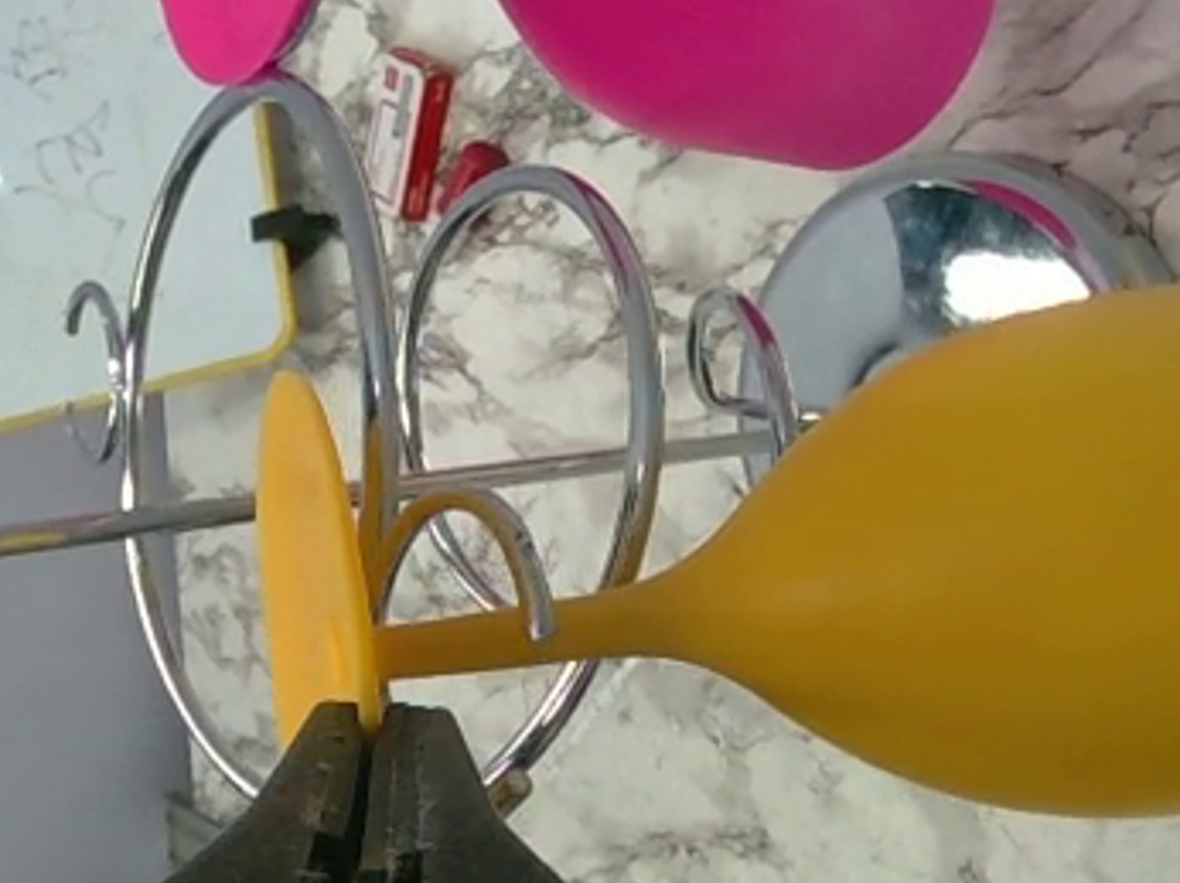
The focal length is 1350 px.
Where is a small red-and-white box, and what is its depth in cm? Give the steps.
Location: (404, 158)
Edge pixels: (397, 212), (418, 53)
Size in the image = √((418 - 397)² + (212 - 53)²) = 160 px
Actual size ≈ 6.9 cm
Depth = focal length · actual size / size in the image = 1350 · 6.9 / 160 = 58.2 cm
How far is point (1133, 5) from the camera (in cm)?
34.3
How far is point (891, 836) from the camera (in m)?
0.439
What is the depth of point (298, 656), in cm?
16.7
